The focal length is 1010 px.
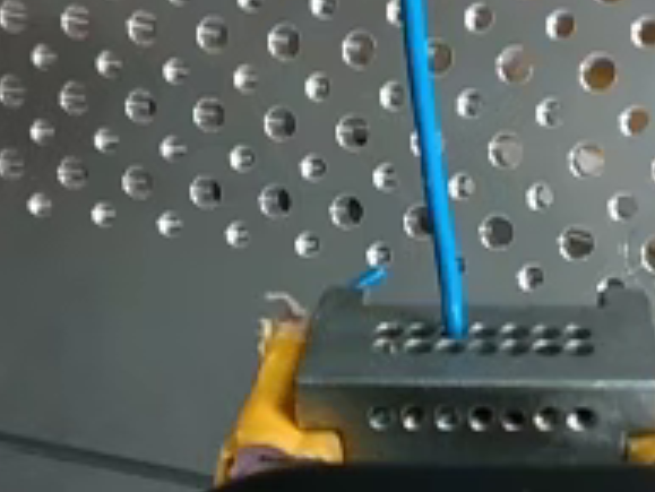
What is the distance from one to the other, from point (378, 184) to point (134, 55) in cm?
7.5

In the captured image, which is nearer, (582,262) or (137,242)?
(582,262)

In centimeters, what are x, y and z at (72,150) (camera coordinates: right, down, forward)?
(-6.8, -2.5, 29.2)

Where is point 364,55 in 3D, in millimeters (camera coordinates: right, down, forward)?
(10, -47, 258)

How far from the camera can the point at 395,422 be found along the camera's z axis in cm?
11.6

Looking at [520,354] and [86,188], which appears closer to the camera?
[520,354]

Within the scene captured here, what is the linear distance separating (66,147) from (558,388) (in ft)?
0.688

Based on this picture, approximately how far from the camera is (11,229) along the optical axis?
30.3 cm

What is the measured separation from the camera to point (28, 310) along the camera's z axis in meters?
0.304

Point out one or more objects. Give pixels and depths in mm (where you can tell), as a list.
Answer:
- blue cable (425, 96)
- connector (476, 364): 115 mm

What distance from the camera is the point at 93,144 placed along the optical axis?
0.289 m

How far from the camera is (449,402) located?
0.373 feet

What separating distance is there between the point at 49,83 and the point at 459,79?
115mm

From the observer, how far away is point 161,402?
29.0 cm

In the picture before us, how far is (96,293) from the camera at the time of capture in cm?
29.4

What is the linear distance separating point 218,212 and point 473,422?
6.71 inches

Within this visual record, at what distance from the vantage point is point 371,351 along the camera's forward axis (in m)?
0.120

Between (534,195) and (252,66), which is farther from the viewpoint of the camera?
(252,66)
